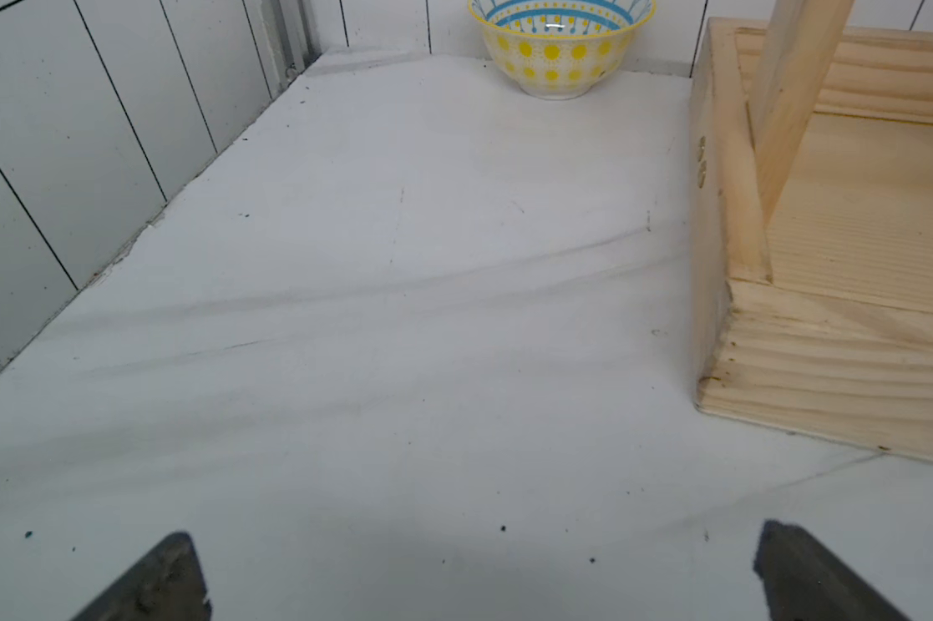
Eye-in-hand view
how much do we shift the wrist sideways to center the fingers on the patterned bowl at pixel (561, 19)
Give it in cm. 6.5 right
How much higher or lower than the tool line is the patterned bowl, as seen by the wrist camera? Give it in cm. 3.5 up
